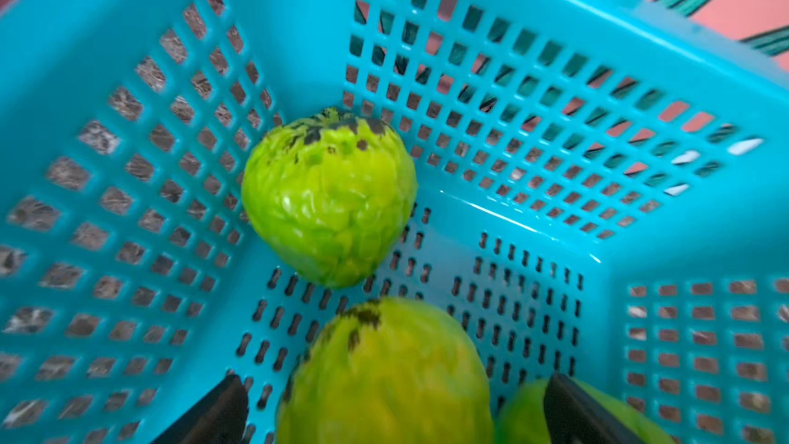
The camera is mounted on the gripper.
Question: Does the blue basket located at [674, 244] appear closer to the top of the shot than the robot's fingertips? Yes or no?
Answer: Yes.

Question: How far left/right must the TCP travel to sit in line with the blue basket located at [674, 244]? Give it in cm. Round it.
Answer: 14 cm to the right to line up with the blue basket located at [674, 244].

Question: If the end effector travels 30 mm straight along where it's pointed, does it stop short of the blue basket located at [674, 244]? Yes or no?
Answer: Yes.

